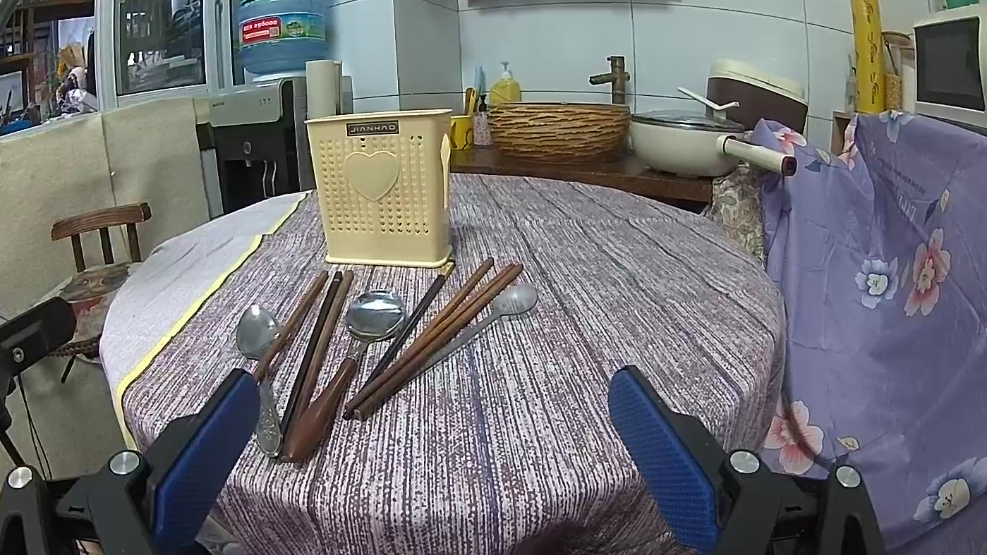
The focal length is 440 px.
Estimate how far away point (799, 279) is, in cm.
57.8
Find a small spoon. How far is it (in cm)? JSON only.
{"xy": [257, 333], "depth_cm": 29.7}
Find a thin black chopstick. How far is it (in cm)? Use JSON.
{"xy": [415, 321], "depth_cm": 33.1}
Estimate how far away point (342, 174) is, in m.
0.421
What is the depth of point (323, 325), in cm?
32.7
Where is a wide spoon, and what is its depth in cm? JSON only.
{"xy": [373, 315], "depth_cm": 31.1}
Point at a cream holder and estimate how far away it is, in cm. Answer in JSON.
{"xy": [382, 187], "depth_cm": 41.7}
